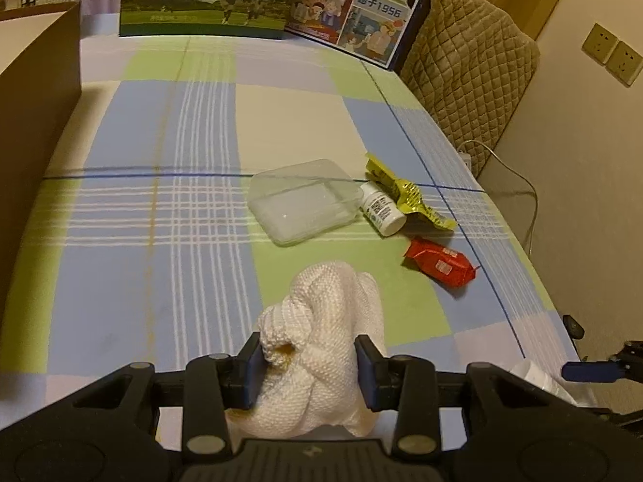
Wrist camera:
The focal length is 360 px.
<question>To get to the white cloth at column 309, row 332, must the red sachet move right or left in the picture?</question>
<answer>left</answer>
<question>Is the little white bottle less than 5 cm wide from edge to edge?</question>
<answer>yes</answer>
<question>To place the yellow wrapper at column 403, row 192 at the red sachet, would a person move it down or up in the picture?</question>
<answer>down</answer>
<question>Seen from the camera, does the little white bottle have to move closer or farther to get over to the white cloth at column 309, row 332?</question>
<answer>closer</answer>
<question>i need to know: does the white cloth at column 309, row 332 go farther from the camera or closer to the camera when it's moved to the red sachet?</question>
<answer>farther</answer>
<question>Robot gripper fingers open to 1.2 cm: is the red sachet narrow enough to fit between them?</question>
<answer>no</answer>
